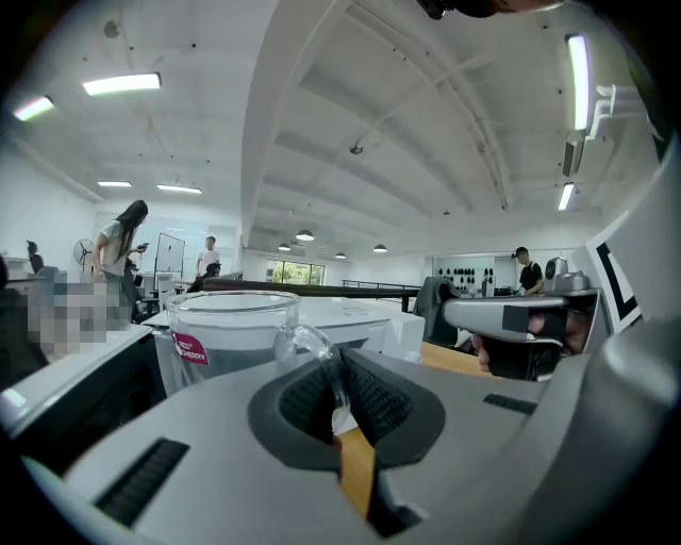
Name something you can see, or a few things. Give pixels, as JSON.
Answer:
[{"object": "cup", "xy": [229, 331]}]

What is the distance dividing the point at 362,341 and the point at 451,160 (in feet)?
15.284

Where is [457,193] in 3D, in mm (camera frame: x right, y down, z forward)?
(3707, -2509, 4191)

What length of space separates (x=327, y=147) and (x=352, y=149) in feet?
5.036

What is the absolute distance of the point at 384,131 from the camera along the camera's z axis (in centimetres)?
252.4

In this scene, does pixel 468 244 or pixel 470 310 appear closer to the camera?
pixel 470 310

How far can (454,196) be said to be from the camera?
424.6 cm

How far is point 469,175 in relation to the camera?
3257 millimetres

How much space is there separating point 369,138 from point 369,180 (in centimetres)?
151.5

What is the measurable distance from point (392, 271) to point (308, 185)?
5.292 m

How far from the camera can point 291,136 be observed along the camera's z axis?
9.336ft

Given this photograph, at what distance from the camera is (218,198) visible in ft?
15.878

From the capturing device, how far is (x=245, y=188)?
77.61 inches

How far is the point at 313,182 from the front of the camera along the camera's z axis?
15.308 feet

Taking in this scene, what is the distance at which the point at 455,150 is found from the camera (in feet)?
8.522

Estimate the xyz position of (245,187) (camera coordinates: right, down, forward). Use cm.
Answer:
(-136.4, -119.4, 194.3)

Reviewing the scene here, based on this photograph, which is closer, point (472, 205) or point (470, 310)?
point (470, 310)

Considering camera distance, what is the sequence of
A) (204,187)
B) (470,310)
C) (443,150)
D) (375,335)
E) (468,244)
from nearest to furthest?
(470,310)
(375,335)
(443,150)
(204,187)
(468,244)
